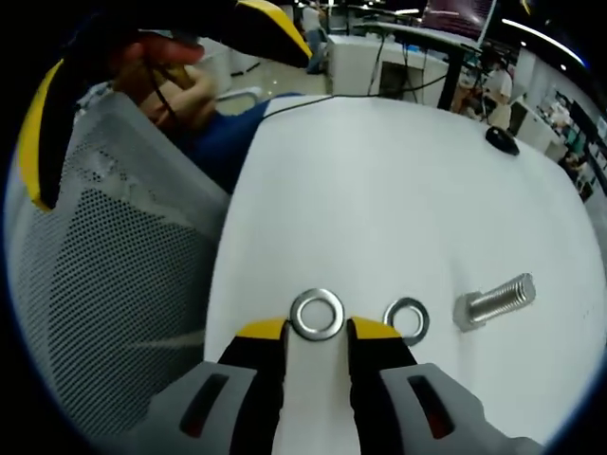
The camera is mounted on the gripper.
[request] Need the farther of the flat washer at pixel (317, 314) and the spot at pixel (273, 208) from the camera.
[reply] the spot at pixel (273, 208)
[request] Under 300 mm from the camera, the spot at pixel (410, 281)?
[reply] yep
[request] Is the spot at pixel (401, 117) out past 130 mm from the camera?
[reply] yep
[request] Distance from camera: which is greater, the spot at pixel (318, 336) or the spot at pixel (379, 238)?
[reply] the spot at pixel (379, 238)
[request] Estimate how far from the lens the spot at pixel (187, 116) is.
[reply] 412 mm
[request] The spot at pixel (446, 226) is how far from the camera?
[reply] 156 mm
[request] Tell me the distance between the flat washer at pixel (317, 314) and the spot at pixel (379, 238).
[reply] 76 mm
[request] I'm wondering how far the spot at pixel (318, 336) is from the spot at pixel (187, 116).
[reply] 597 mm
